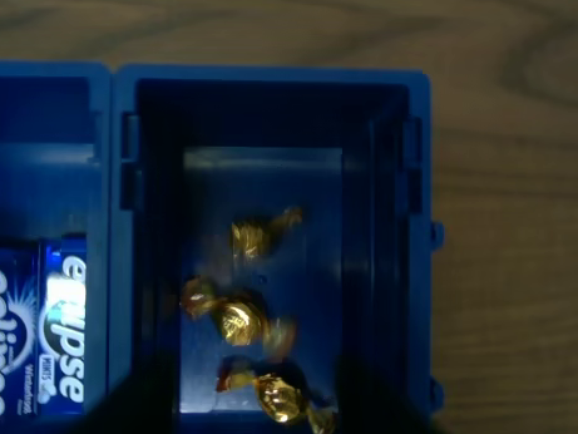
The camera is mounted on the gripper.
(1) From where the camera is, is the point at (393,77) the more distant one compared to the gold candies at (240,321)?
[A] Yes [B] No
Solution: B
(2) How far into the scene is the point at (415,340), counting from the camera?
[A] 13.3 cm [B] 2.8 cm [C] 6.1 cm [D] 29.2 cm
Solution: A
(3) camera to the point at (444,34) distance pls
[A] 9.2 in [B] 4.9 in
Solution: A
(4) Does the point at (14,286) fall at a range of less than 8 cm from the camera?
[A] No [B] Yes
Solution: A
